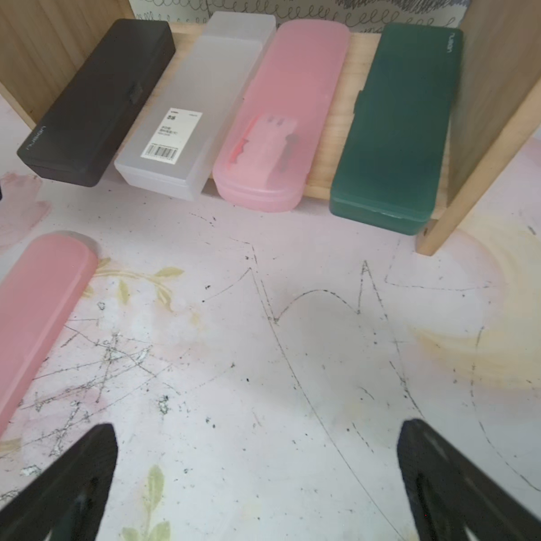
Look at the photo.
Q1. Give me the side offset to the dark green case near 386,181, measured from the fingertips. (in centimetres) Use signs: + is right.
A1. 9.1

Q2. How far must I translate sideways so my jaws align with the labelled frosted case near 163,162, in centimetres? Positive means right.
A2. -7.3

Q3. If the end effector travels 23cm straight along where it's pointed, does it stop short of the dark green case near 386,181? (Y/N)
A3. N

Q4. What's the z-distance of the labelled frosted case near 163,162 from the camera, in centimetres?
A4. 24.0

Q5. In the wrist camera, up or down from the end effector centerline, how far is the dark green case near 386,181, in centimetres? Positive means up.
A5. 4.2

